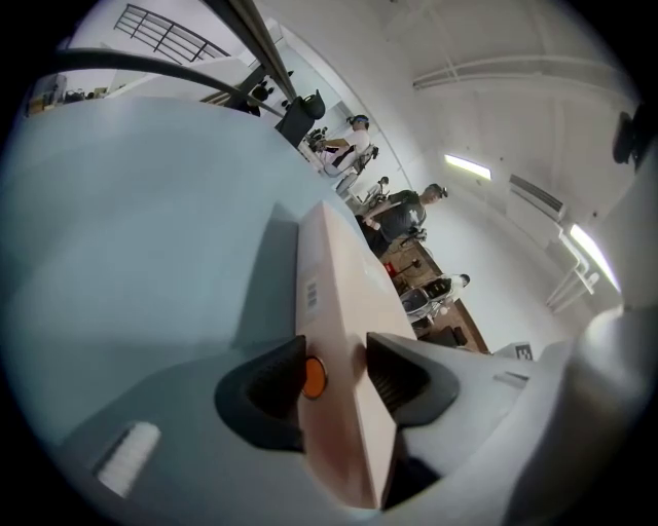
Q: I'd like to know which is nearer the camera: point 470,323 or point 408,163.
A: point 470,323
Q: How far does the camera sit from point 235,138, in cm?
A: 24.6 cm
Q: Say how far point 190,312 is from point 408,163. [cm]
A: 436.9 cm
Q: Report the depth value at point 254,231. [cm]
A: 16.7 cm
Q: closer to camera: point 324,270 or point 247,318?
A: point 247,318
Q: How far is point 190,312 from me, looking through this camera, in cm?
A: 7.5 cm
